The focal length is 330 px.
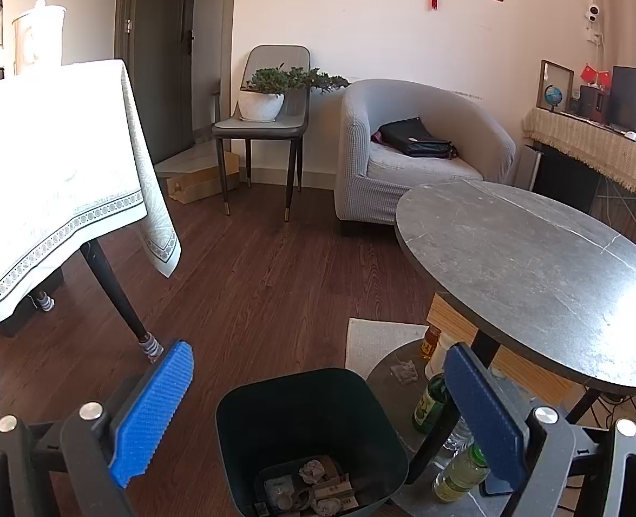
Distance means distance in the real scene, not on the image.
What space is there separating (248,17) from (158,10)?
995 mm

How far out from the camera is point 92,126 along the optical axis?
40.0 centimetres

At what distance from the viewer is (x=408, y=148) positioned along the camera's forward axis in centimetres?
130.9

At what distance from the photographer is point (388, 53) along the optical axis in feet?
4.868

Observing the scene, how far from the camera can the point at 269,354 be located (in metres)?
0.854

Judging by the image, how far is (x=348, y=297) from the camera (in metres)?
1.082

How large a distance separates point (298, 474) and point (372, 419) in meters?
0.248

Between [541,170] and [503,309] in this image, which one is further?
[541,170]

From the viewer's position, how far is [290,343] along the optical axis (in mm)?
894

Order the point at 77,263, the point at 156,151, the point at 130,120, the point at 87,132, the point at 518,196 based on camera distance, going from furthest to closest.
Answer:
the point at 156,151 > the point at 77,263 > the point at 518,196 > the point at 130,120 > the point at 87,132

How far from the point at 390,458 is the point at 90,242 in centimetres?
64.8

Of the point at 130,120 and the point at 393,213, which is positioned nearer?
the point at 130,120

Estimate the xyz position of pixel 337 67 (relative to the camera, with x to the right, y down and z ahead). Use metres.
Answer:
(0.105, -1.014, 1.561)

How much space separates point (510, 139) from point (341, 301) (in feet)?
2.988

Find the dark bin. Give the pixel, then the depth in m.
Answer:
(311,450), 0.582 m

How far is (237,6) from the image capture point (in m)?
1.422

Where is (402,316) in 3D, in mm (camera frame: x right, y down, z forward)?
(266, 184, 1010)

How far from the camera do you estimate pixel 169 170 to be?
212.8 centimetres

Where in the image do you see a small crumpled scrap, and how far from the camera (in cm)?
(405, 371), 66.0 cm
